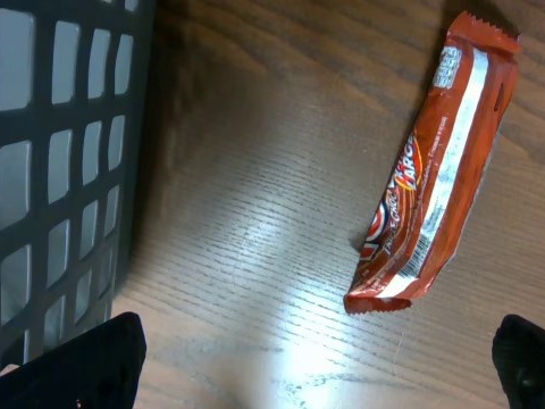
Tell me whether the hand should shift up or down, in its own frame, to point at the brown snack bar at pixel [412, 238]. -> down
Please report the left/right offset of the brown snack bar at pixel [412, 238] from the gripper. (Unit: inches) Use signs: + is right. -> +2.2
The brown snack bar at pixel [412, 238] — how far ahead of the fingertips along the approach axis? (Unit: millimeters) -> 107
